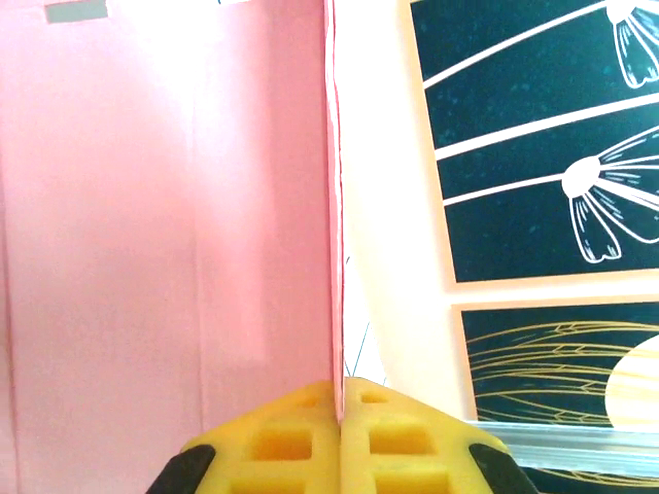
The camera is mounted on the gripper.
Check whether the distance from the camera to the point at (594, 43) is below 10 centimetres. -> No.
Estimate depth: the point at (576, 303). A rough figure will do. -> Around 47 centimetres.
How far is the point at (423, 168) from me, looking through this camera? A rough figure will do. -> Around 44 centimetres.
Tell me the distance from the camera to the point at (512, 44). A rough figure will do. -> Around 36 centimetres.
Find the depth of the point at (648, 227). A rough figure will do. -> Around 41 centimetres.
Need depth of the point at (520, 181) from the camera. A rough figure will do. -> Around 42 centimetres.
